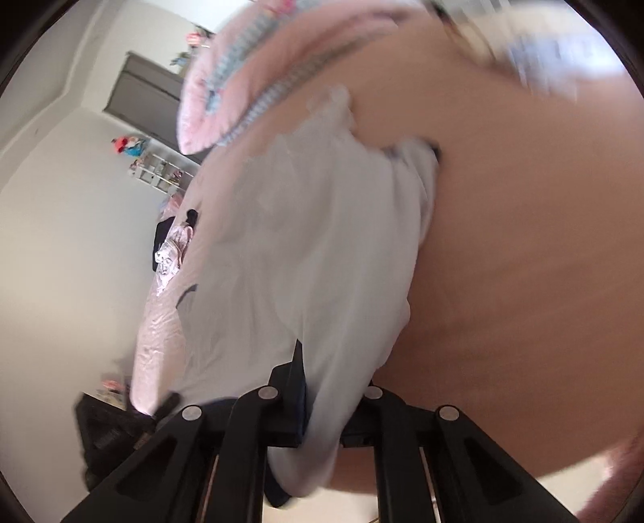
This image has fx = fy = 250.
Q: Let me know the depth of point x=127, y=370. In centimetres, please. Digits only.
A: 147.3
Q: Let me know the depth of point x=429, y=79. In centimetres, please. Digits only.
A: 19.4
Q: Let me know the depth of point x=235, y=465. In centimetres, please. Digits only.
A: 4.4
Q: Let me know the depth of point x=508, y=203. In centimetres, please. Digits only.
A: 10.9
Q: Let me know the depth of point x=269, y=112. In centimetres, please. Digits only.
A: 63.1
Q: Let me know the depth of point x=448, y=160. In centimetres, please. Digits only.
A: 14.8
Q: Please tell me the depth of point x=488, y=108 as seen from the camera. In centimetres, please. Digits only.
A: 13.2
Q: How far would I have to move to get from point x=235, y=465 to point x=448, y=160 in a straight line? In centimetres, please. Digits only.
A: 20.1
